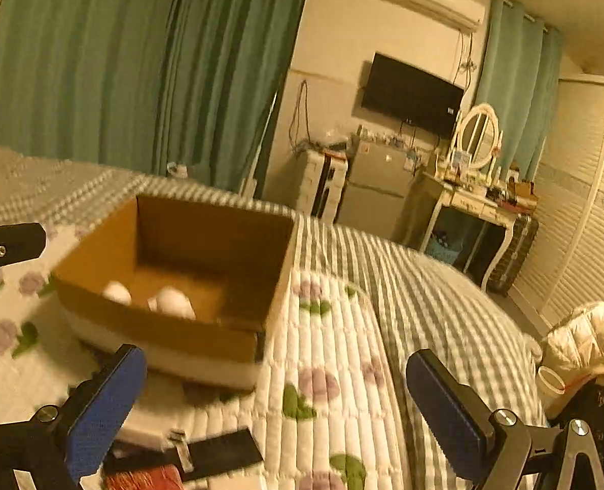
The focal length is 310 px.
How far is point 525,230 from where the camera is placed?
6.465ft

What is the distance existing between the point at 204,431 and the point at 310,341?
16.6 cm

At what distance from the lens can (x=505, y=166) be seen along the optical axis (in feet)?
7.05

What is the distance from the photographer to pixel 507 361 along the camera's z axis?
0.31 m

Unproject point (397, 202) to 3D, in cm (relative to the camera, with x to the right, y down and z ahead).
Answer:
(64.3, -28.4, 203.1)

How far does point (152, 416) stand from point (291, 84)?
224.2 centimetres

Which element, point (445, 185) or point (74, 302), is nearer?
point (74, 302)

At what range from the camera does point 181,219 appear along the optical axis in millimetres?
392

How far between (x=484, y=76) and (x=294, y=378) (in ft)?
8.55

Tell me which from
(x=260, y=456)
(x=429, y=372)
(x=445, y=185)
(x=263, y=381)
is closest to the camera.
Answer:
(x=429, y=372)

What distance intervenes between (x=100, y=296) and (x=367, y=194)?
74.83 inches

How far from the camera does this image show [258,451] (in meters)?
0.23

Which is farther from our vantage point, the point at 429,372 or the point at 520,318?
the point at 520,318

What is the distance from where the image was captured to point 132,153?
185.7cm

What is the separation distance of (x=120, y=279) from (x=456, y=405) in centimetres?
40.7

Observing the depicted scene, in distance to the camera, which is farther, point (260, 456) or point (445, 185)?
point (445, 185)

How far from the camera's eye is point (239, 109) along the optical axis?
2.16 meters

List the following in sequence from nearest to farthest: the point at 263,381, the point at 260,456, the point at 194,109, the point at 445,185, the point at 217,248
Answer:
the point at 260,456
the point at 263,381
the point at 217,248
the point at 445,185
the point at 194,109

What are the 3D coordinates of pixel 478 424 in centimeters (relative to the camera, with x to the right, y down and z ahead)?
(4.8, 4.6, 6.2)

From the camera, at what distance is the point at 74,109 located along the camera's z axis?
1096 mm

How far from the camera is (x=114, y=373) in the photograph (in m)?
0.08

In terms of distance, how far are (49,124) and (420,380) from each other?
1581 mm

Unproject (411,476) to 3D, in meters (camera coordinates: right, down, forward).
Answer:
(0.107, 0.212, 0.219)
